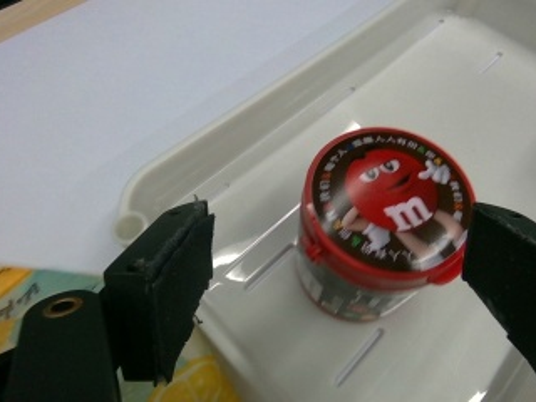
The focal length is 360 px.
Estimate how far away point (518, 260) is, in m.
0.078
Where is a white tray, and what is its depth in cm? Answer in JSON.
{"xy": [520, 82], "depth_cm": 27.3}
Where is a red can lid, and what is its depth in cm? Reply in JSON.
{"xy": [389, 195], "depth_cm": 13.1}
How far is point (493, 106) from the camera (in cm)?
26.1
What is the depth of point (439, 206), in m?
0.130
